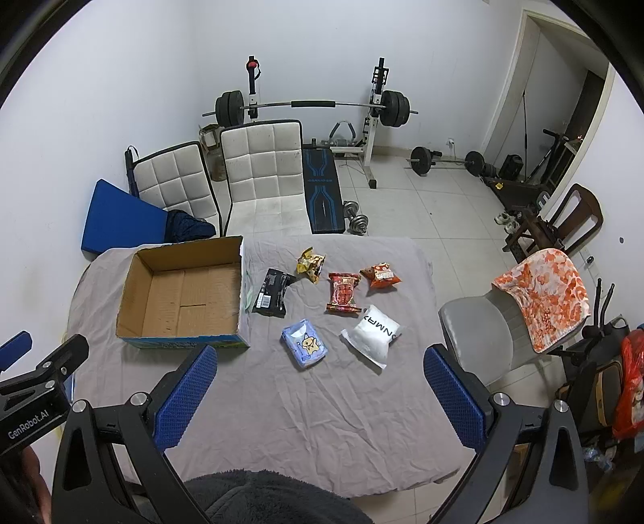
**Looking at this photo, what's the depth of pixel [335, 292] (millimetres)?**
614 mm

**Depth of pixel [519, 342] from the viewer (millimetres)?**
815 mm

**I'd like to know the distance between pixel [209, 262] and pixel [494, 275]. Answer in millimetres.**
1908 mm

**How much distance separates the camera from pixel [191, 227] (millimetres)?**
1075 mm

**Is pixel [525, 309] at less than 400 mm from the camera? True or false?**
false

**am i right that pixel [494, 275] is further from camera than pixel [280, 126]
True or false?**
true

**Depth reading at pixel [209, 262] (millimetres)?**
647 mm

